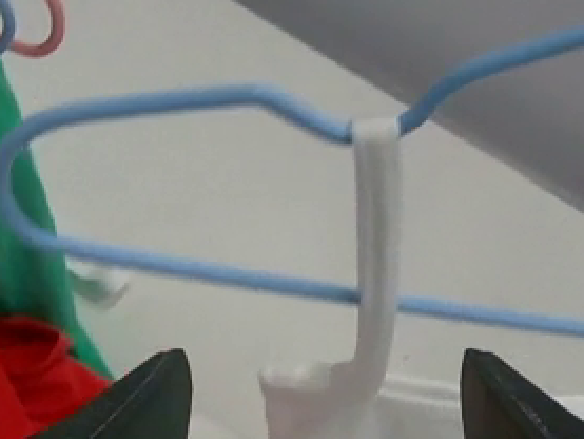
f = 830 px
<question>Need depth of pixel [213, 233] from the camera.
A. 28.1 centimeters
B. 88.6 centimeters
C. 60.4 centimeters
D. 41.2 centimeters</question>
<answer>C</answer>
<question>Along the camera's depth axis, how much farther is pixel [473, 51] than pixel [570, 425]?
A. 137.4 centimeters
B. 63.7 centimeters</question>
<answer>B</answer>
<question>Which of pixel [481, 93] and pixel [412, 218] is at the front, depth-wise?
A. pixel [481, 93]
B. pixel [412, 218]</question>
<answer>B</answer>
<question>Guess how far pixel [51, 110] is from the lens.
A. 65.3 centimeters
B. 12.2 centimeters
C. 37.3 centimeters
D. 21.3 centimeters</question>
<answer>C</answer>
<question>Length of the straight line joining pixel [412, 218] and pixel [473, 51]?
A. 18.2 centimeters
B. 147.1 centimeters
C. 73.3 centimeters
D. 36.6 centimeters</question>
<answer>A</answer>
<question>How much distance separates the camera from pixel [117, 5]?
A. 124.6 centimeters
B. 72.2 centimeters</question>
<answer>B</answer>
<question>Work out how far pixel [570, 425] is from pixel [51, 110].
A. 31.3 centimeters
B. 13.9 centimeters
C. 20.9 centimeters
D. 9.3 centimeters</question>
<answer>A</answer>
